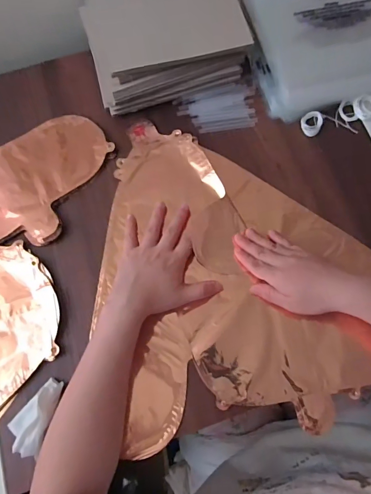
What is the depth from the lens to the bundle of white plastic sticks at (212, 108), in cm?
49.7
